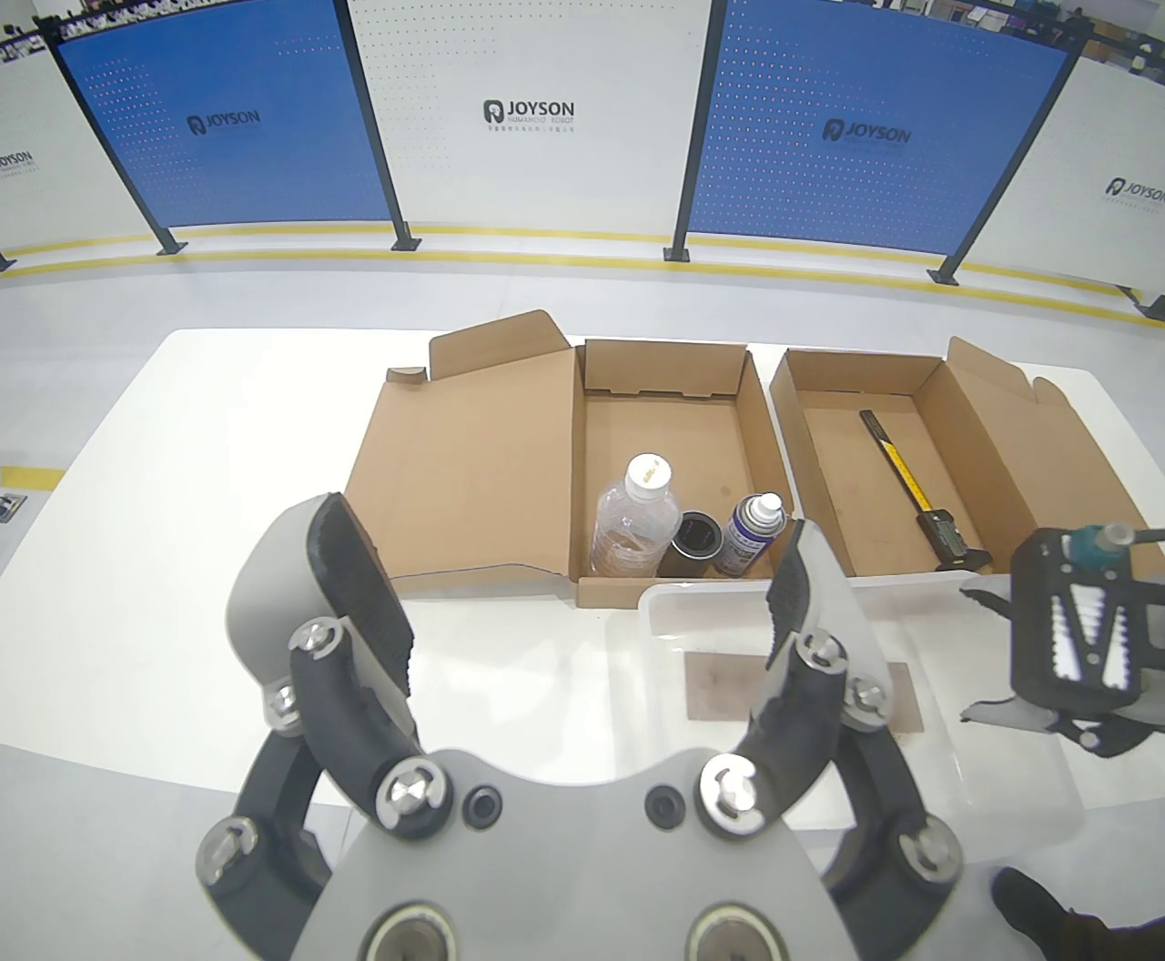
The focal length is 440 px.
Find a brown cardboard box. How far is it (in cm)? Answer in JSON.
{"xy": [483, 469], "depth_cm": 47.4}
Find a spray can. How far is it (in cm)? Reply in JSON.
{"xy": [758, 519], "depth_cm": 37.0}
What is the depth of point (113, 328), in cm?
204.4
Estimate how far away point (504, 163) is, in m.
2.03
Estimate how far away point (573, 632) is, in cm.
42.0
